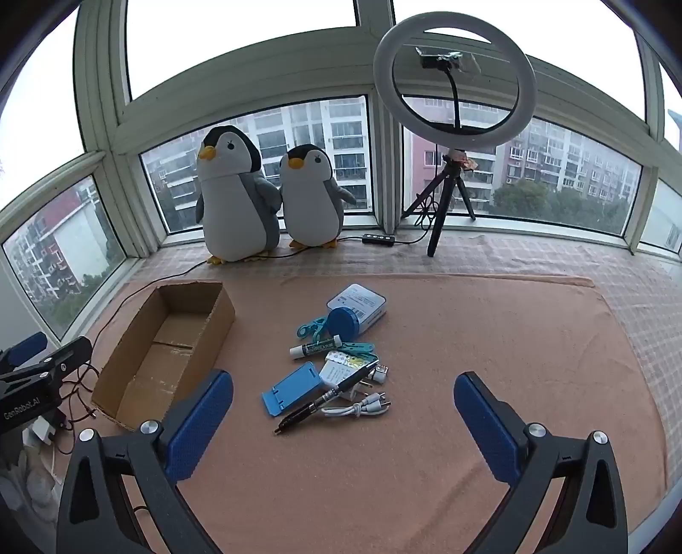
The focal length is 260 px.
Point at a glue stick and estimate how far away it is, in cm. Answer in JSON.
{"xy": [299, 350], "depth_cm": 34.3}
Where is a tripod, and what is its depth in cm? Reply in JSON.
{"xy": [451, 174], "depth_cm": 43.9}
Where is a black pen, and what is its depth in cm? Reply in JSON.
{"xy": [294, 418], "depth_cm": 27.0}
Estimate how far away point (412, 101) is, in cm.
39.4
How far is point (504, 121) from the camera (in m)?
0.304
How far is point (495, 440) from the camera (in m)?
0.066
